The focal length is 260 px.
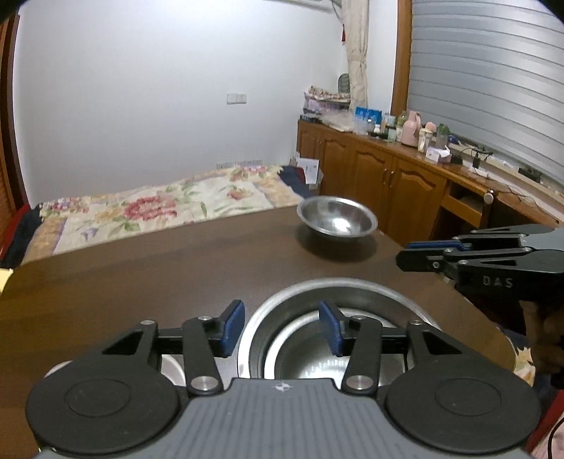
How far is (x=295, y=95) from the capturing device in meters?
2.009

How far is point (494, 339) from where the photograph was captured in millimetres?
247

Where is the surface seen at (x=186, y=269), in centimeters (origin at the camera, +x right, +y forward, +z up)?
(-13.2, 32.8, -3.0)

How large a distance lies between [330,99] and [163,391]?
7.295 feet

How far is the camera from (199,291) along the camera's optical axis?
29.6 centimetres

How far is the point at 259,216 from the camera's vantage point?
46.0cm

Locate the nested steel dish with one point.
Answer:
(305, 349)

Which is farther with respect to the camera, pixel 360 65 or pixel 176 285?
pixel 360 65

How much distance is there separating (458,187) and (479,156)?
0.356 metres

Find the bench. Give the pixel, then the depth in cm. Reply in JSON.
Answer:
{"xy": [141, 268], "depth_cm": 32.0}

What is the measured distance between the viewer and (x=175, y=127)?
1.735 meters

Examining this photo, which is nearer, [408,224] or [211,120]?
[408,224]

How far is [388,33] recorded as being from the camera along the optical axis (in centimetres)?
140.8

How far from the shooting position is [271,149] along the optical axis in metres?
2.204

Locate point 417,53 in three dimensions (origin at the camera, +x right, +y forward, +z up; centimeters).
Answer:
(94.6, 134.5, 140.0)

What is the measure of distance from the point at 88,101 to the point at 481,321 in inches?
89.78

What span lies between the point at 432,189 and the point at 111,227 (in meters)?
1.471

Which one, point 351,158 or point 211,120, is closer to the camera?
point 351,158

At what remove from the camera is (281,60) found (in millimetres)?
1789
